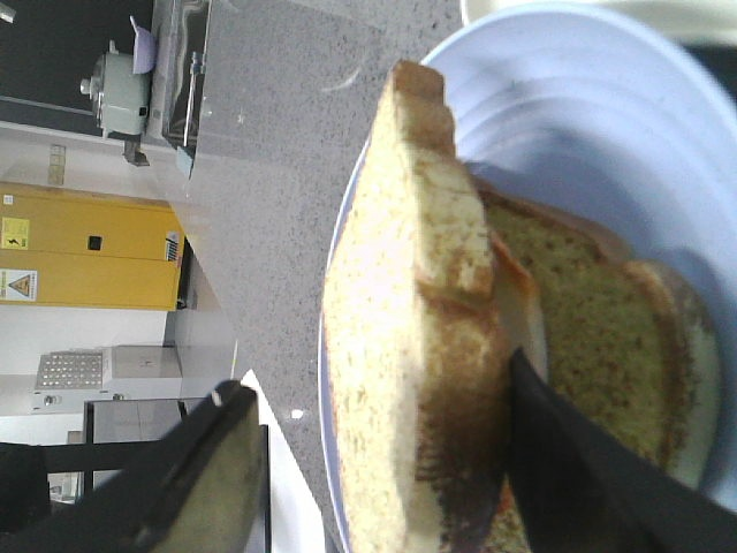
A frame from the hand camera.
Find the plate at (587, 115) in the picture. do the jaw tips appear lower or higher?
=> Lower
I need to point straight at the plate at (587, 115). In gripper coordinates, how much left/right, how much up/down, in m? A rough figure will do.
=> Right 0.06 m, up 0.05 m
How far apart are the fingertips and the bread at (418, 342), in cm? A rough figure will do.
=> 2 cm
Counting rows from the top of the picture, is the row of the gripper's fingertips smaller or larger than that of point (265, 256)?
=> Larger
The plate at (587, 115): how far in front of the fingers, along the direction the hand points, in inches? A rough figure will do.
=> 3 in
